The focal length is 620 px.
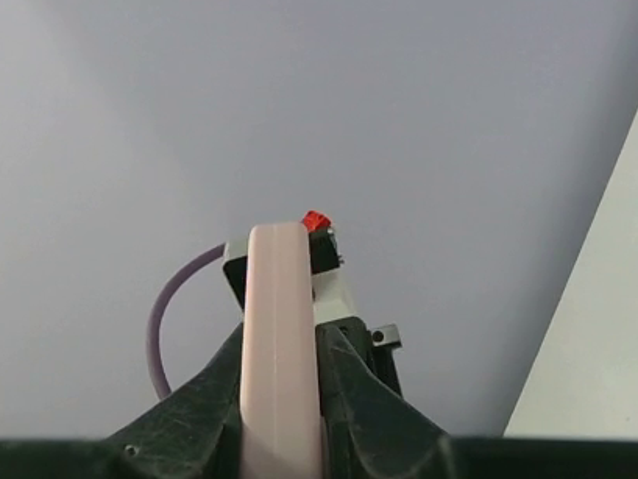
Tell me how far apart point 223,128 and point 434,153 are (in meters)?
0.274

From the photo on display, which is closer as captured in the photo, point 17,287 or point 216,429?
point 216,429

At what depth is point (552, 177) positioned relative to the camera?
2.732 ft

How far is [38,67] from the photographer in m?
0.738

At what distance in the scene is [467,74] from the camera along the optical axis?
80.5cm

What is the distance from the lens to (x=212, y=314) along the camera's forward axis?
2.611 ft

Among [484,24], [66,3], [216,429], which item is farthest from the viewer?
[484,24]

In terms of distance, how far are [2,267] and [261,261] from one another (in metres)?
0.744

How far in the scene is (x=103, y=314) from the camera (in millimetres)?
778

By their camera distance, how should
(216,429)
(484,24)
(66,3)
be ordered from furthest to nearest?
1. (484,24)
2. (66,3)
3. (216,429)

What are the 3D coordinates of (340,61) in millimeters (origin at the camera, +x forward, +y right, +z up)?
(783, 27, 224)

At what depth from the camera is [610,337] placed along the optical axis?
2.221 ft

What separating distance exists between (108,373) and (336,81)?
1.565 feet

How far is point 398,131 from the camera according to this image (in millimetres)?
801

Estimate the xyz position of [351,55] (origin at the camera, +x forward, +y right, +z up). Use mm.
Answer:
(784, 41, 232)

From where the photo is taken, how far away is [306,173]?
792 mm

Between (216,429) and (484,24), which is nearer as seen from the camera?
(216,429)

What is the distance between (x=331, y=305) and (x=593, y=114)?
0.655m

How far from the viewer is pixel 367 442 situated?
76 mm

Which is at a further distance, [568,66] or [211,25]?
[568,66]

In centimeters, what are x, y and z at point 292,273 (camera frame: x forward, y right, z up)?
(12.0, -0.5, -0.7)

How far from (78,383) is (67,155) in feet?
0.961
